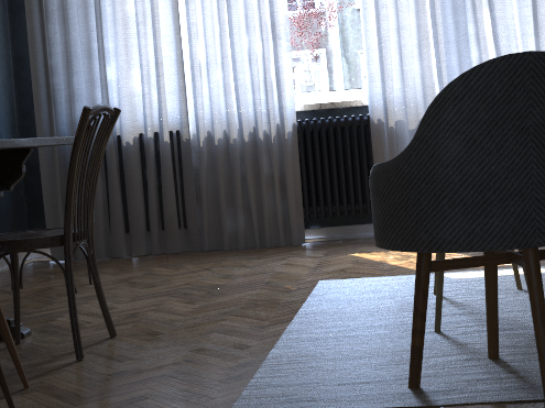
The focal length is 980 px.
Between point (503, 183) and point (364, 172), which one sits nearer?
point (503, 183)

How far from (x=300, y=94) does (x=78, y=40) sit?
4.55 feet

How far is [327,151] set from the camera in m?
5.82

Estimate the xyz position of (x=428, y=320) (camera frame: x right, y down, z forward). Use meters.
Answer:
(0.53, 0.39, 3.28)

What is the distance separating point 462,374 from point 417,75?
332 cm

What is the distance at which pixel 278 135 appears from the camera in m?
5.81

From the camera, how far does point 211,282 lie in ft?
15.3

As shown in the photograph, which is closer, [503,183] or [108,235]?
[503,183]

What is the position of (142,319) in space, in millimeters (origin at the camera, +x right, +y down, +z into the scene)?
(-497, 442, 3830)

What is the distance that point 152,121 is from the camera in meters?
5.94

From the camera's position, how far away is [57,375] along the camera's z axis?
9.89 feet

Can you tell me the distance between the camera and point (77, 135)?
3161 millimetres

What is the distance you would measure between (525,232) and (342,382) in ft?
2.19

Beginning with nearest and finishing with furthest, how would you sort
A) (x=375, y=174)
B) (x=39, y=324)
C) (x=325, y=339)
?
(x=375, y=174)
(x=325, y=339)
(x=39, y=324)

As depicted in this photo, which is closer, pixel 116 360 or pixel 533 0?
pixel 116 360

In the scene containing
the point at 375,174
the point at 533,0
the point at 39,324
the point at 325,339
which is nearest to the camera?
the point at 375,174

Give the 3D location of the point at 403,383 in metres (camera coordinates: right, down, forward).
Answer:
(0.34, 0.46, 2.53)

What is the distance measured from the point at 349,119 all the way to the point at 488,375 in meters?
3.40

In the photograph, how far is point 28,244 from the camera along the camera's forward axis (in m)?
3.20

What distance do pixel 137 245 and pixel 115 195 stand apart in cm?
33

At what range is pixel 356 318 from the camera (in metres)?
3.44

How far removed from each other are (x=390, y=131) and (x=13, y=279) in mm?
2757

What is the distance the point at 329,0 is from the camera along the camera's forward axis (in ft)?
19.2
